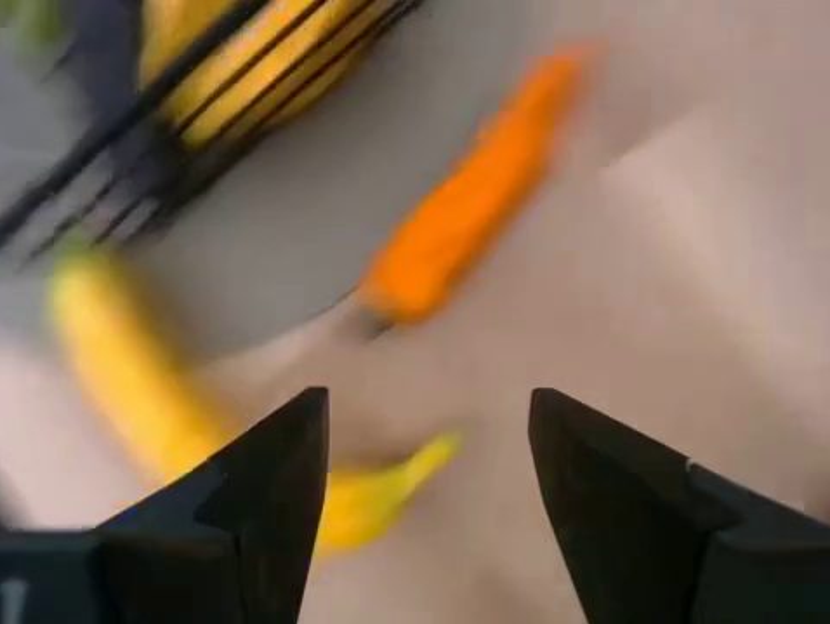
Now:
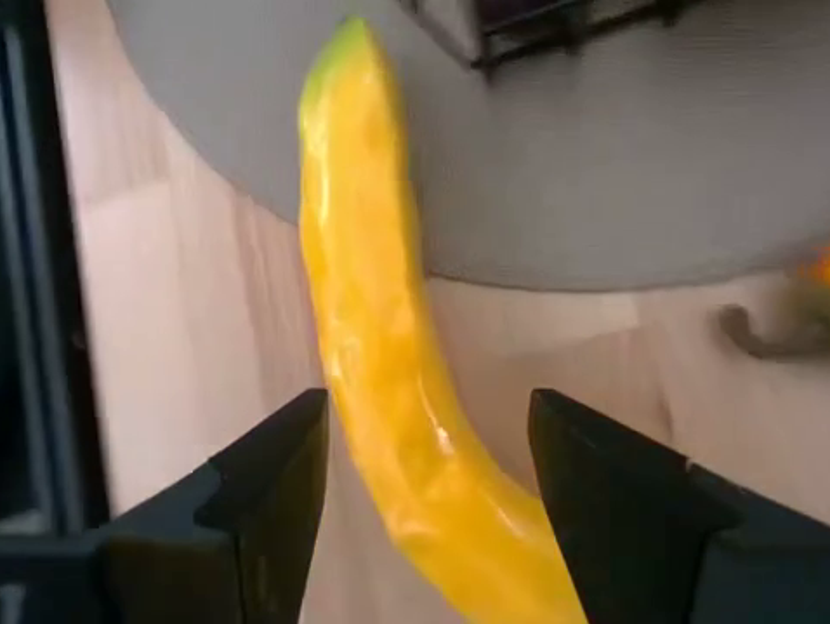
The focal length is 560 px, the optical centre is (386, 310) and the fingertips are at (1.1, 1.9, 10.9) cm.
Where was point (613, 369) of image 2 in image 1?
[313, 372]
